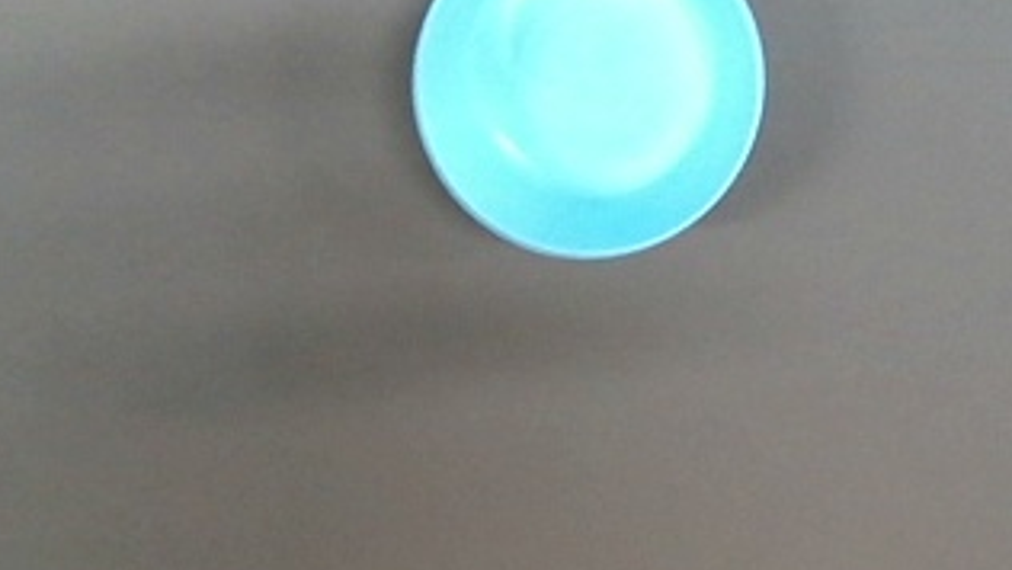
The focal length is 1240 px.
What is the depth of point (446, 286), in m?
0.493
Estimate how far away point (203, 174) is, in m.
0.480
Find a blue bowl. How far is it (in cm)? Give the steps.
Location: (594, 81)
Edges: (411, 81), (763, 81)
Span in the image = 763 − 411 = 352 px
True span ≈ 12.5 cm
Distance = focal length × true span ÷ span in the image = 1240 × 12.5 ÷ 352 = 44.0 cm
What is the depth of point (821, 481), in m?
0.516
